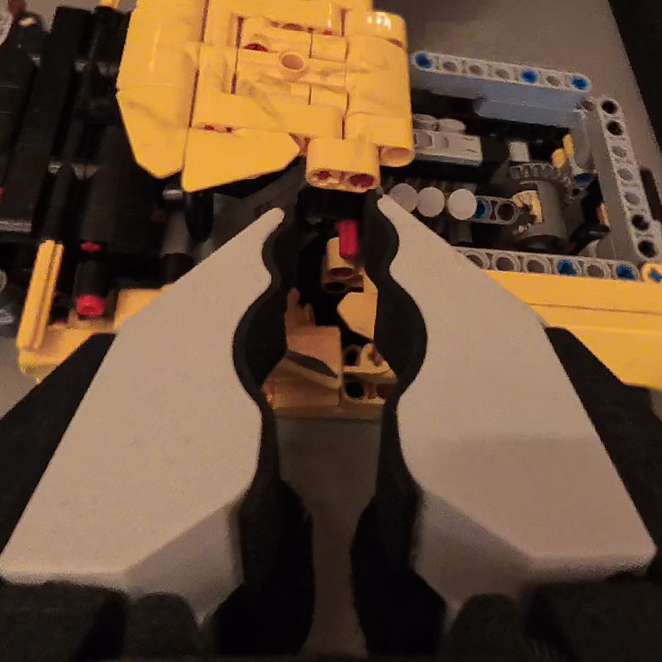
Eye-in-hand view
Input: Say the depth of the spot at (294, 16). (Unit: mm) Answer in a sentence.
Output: The spot at (294, 16) is at a depth of 143 mm.
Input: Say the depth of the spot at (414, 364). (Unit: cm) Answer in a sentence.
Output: Looking through the camera, the spot at (414, 364) is about 10.3 cm away.
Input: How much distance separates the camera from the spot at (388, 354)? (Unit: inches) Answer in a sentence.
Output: From the lens, the spot at (388, 354) is about 4.3 in away.
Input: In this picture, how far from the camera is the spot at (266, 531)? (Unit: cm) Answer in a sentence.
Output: The spot at (266, 531) sits 7.7 cm from the camera.
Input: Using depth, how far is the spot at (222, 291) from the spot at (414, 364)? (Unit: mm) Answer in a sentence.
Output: Measured point to point, the spot at (222, 291) and the spot at (414, 364) are 33 mm apart.
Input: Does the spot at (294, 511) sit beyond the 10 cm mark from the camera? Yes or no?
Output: Yes
